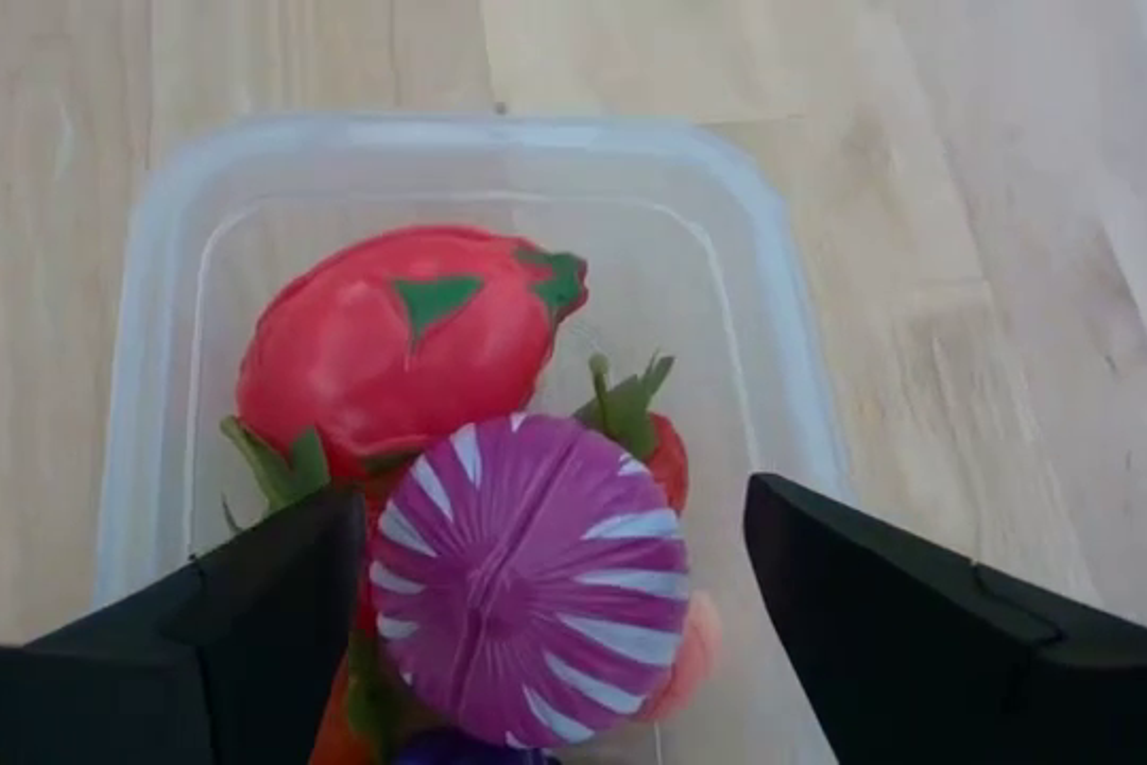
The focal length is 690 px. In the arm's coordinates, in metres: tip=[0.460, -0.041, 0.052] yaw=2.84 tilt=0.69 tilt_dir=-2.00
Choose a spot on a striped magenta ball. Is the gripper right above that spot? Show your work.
Striped magenta ball: at (529, 553)
Going straight down, the gripper lands at: (552, 503)
Gap right in the picture ≈ -0.005 m
Gap up in the picture ≈ -0.008 m
Picture right, in the arm's axes = (cos(yaw), sin(yaw)) = (cos(2.84), sin(2.84)) = (-0.955, 0.297)
Picture up, in the arm's axes = (-sin(yaw), cos(yaw)) = (-0.297, -0.955)
Move = gap right × picture right + gap up × picture up = -0.005 × (-0.955, 0.297) + (-0.008) × (-0.297, -0.955) = (0.007, 0.006) m
Target = tip + move = (0.460, -0.041) + (0.007, 0.006) = (0.467, -0.035) m
Distance to move = √(0.007² + 0.006²) = 0.009 m
Lined up (within 0.02 m)? 0.009 < 0.02, so yes
